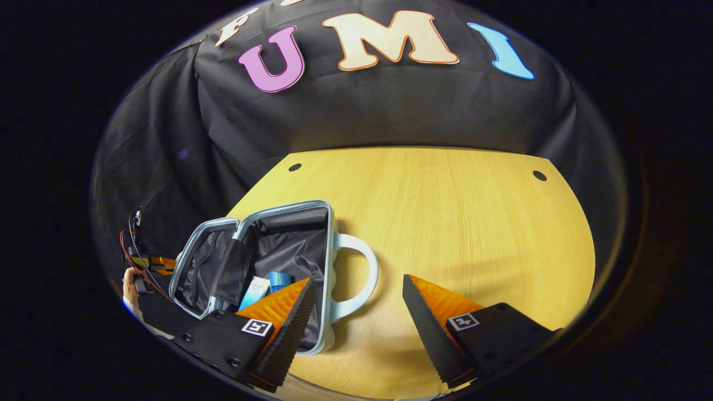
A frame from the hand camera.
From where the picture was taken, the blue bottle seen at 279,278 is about 279 mm away.
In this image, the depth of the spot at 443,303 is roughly 92 mm.
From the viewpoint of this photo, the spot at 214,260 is 326 mm away.
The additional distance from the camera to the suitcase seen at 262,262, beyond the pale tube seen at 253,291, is 62 mm.
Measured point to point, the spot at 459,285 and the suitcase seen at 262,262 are 384 mm apart.
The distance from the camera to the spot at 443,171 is 461 mm.
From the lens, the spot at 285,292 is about 118 mm away.
